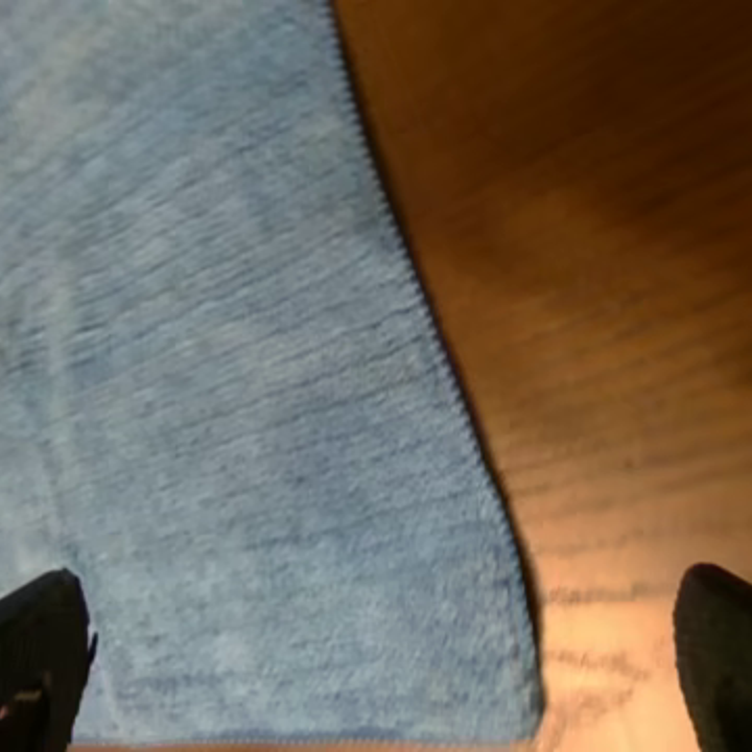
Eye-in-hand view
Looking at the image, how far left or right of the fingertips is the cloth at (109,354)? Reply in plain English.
The lateral offset of the cloth at (109,354) from the gripper fingertips is 7.7 cm left.
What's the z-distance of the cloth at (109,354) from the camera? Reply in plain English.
The camera is separated from the cloth at (109,354) by 19.8 cm.
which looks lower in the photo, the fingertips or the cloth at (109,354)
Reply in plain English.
In the photo, the fingertips appear lower than the cloth at (109,354).
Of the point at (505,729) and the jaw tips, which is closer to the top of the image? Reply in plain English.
The jaw tips are closer to the top edge than the point at (505,729).
